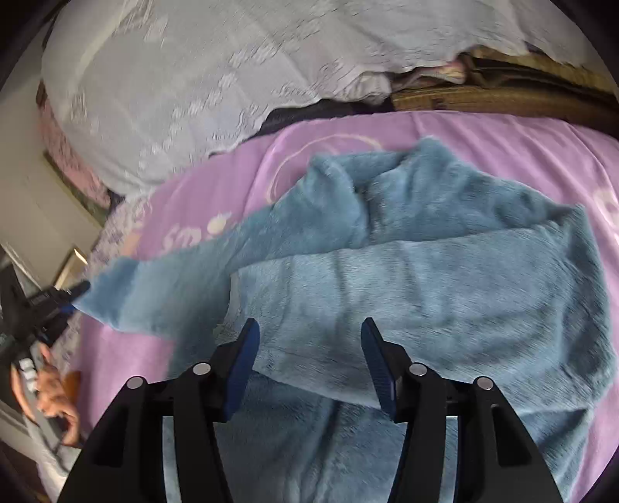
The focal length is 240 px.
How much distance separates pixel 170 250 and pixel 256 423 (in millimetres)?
312

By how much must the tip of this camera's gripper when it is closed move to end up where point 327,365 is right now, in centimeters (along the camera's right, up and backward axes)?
(0.9, -2.9, -1.3)

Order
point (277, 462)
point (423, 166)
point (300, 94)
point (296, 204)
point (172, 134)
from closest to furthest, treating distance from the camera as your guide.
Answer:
point (277, 462) → point (423, 166) → point (296, 204) → point (300, 94) → point (172, 134)

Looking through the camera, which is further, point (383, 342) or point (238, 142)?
point (238, 142)

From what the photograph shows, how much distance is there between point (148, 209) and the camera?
56.1 centimetres

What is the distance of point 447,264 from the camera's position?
0.461 feet

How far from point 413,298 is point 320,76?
0.458 metres

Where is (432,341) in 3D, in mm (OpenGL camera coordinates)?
(69, -44, -119)

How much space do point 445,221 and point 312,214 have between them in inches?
4.98

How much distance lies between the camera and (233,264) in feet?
0.814

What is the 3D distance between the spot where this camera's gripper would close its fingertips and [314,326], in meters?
0.032

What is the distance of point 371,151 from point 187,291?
275 mm

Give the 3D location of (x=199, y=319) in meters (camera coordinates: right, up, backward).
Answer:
(-0.116, -0.058, -0.222)

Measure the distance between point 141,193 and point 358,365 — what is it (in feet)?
3.161

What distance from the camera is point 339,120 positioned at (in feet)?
1.190

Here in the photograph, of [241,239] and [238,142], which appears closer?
[241,239]

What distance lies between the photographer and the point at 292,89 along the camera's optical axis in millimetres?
407

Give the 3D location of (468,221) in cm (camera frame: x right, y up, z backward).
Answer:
(12.5, 3.3, -15.9)

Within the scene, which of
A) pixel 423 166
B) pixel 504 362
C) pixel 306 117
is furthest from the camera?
pixel 306 117

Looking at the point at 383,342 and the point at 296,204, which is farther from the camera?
the point at 296,204

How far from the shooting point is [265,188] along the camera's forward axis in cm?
32.7

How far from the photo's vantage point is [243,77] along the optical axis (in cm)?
39.2

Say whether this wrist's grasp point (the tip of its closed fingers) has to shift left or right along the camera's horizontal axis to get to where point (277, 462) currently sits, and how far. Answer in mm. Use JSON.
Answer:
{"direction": "left", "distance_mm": 24}

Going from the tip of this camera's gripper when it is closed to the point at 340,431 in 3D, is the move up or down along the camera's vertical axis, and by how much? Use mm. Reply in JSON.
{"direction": "down", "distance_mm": 67}

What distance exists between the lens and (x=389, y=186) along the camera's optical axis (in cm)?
20.2

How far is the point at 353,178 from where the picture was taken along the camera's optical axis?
22.8 centimetres

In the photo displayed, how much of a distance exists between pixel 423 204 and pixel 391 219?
1.25 inches
